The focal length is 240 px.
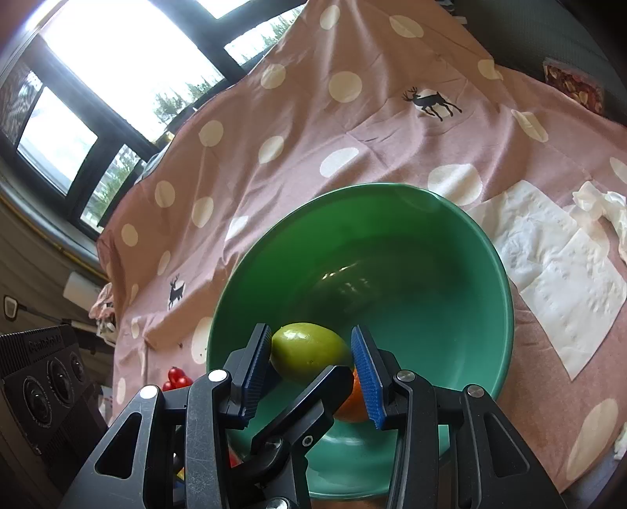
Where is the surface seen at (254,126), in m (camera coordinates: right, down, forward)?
(-0.126, -0.309, 0.450)

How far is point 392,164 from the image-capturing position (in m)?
0.278

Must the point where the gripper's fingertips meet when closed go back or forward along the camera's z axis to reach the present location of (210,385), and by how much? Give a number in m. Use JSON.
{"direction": "back", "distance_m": 0.059}

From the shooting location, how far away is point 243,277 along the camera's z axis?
20.4 cm

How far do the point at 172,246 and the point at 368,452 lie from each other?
0.604 meters

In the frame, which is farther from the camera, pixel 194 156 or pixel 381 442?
pixel 194 156

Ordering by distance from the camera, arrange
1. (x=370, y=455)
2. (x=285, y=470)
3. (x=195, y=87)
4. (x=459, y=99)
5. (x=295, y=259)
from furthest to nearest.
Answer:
(x=195, y=87) > (x=459, y=99) > (x=295, y=259) > (x=370, y=455) > (x=285, y=470)

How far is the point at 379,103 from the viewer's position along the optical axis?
0.338 meters

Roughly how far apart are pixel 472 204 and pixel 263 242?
0.665 feet

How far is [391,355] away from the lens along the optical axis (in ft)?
0.300

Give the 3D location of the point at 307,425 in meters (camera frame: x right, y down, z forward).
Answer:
(-0.002, 0.059, 0.077)

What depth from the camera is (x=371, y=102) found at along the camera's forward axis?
0.345 metres

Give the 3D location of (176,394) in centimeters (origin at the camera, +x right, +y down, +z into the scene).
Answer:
(-4.9, 4.6, 6.9)

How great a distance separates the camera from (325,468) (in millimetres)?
127

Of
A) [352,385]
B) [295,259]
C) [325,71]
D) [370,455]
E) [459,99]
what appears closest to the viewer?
[352,385]

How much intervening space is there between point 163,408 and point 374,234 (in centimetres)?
18.9

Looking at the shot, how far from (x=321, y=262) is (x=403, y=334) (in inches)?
3.91

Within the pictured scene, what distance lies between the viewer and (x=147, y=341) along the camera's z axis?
1.180 ft

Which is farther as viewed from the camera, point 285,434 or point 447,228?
point 447,228

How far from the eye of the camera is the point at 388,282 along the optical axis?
0.649 feet

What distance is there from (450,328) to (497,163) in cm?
18.2

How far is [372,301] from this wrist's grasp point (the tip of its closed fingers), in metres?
0.089

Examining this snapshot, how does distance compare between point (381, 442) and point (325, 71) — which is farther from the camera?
point (325, 71)

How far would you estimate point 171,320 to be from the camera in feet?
1.130

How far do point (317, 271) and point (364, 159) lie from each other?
177 millimetres

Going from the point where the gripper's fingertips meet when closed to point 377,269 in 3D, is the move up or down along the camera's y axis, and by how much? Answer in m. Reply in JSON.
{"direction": "up", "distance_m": 0.036}

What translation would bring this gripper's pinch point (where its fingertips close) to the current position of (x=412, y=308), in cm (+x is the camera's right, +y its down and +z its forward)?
(7.7, -0.6, 4.7)
